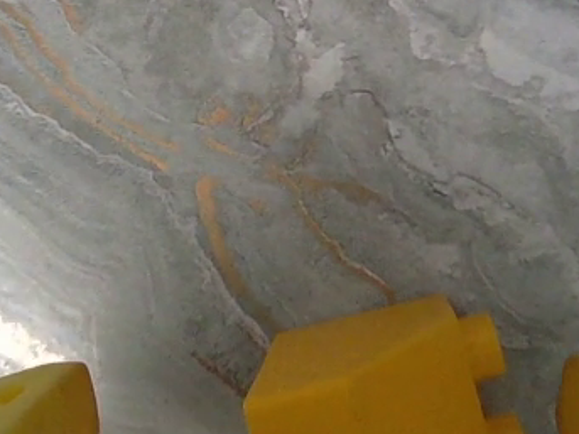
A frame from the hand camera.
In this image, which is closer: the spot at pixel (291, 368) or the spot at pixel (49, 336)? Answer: The spot at pixel (291, 368)
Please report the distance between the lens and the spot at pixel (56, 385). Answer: 8.7 cm
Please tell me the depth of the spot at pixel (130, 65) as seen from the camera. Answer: 11.1 cm
